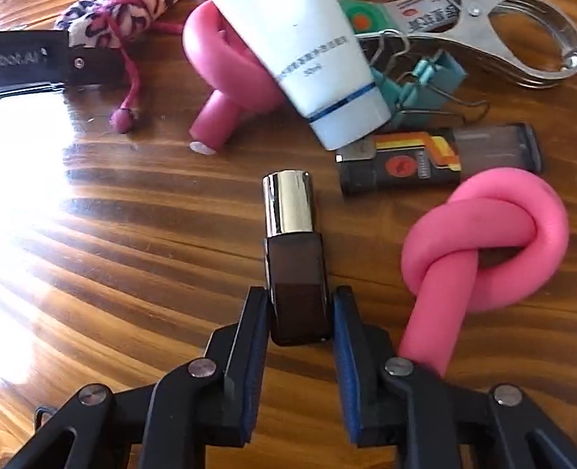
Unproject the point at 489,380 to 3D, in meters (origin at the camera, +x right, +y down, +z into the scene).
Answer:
(0.074, 0.056, 0.114)

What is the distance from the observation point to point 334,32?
0.106 meters

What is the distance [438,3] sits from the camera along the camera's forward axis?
0.131 meters

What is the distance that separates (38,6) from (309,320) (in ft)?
1.136

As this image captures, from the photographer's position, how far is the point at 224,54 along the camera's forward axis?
0.396 feet

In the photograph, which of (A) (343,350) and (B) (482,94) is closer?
(A) (343,350)

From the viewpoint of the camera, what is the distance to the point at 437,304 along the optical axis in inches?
3.84

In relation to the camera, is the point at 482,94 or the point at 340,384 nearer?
the point at 340,384

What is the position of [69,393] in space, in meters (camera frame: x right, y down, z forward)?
(-0.111, 0.083, 0.149)

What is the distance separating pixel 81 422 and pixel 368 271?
104 mm

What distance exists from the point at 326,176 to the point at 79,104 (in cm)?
15.2

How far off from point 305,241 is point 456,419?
7.4cm

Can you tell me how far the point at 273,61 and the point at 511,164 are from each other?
0.094 meters

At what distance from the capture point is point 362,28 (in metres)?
0.129

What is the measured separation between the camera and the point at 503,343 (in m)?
0.115

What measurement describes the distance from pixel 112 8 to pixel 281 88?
0.115m

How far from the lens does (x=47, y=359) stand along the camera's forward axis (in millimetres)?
155

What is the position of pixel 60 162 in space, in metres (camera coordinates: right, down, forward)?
(-0.129, -0.038, 0.174)

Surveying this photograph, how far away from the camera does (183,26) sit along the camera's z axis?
170 millimetres

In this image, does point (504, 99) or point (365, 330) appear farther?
point (504, 99)

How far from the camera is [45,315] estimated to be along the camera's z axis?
0.523ft
